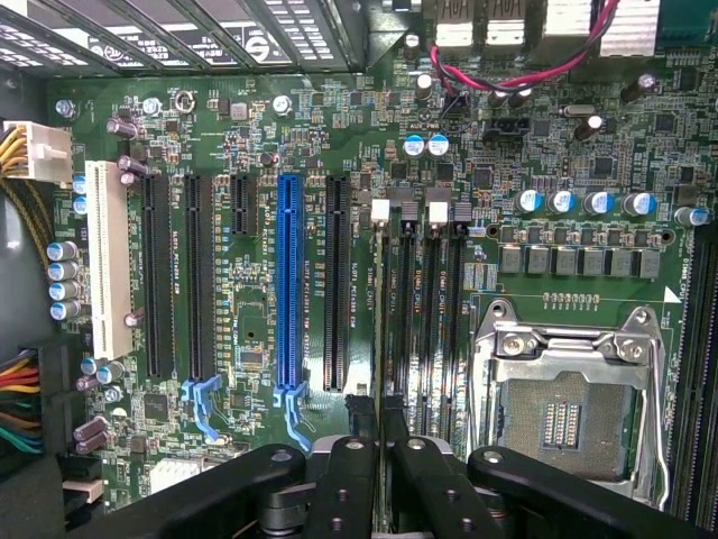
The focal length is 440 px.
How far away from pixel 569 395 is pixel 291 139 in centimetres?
15.9

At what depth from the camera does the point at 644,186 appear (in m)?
0.17

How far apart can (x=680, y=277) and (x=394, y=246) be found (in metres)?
0.12

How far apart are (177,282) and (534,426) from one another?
169 millimetres

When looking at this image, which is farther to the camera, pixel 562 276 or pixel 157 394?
pixel 157 394

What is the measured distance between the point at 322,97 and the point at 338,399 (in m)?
0.13

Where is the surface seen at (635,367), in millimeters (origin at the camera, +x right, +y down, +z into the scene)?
(111, 37, 174)

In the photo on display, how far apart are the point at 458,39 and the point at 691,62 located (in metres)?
0.09

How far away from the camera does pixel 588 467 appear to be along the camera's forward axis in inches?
7.29

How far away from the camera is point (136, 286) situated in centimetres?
20.3

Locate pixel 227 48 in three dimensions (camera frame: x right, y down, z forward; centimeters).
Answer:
(-4.8, -8.3, 16.2)

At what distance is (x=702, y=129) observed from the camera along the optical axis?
0.17m

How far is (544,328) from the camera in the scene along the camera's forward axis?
0.18m

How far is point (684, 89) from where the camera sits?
0.17 m

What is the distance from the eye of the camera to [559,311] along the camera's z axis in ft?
0.60

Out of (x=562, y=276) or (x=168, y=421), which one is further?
(x=168, y=421)

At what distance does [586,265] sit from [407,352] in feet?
0.26

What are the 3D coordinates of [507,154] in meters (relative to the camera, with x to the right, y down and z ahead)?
(0.060, -0.048, 0.177)

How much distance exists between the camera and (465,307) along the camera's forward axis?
0.611 ft

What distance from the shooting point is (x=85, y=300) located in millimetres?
207

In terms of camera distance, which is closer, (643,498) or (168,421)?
(643,498)
